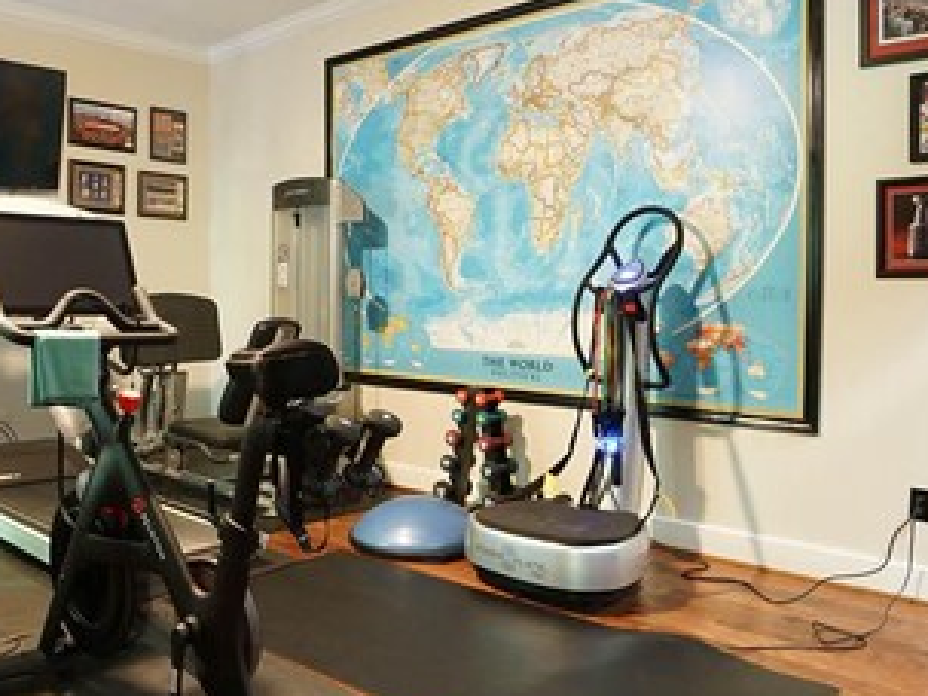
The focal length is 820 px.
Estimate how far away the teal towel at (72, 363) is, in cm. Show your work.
Edge pixels: (67, 329), (67, 406)
Real size: about 19.1 cm
Size in the image = 406 - 329 = 77 px
Distance from the camera = focal length * real size / size in the image = 820 * 19.1 / 77 = 203.4 cm
